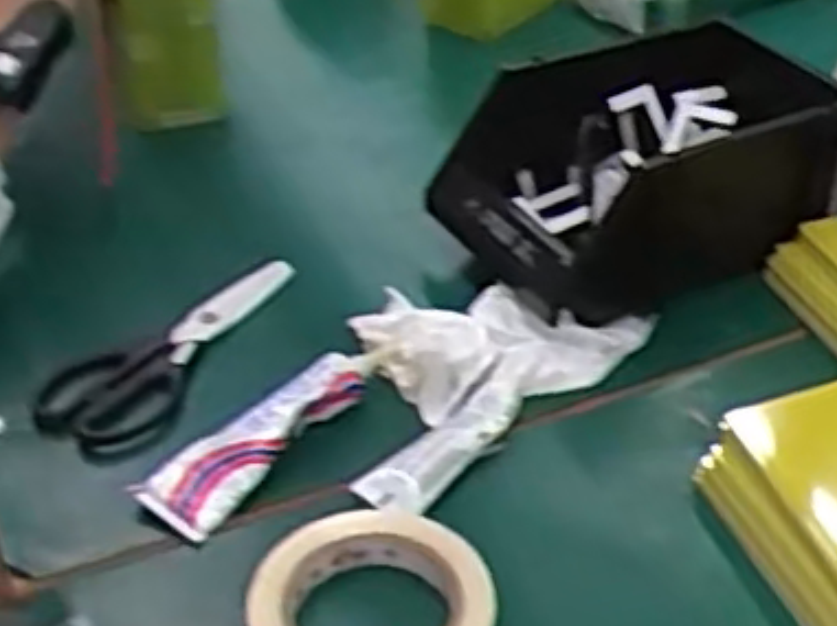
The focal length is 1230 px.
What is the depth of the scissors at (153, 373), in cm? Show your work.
Opposite edges: (31, 414), (295, 273)
Physical size parallel to the image plane ~ 17.7 cm
Size in pixels = sqrt((295 - 31)**2 + (414 - 273)**2) = 299 px
Depth = focal length * physical size / size in pixels = 1230 * 17.7 / 299 = 72.8 cm
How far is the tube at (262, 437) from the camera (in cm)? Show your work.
Opposite edges: (160, 521), (384, 352)
Physical size parallel to the image plane ~ 15.3 cm
Size in pixels = sqrt((384 - 160)**2 + (521 - 352)**2) = 281 px
Depth = focal length * physical size / size in pixels = 1230 * 15.3 / 281 = 67.0 cm
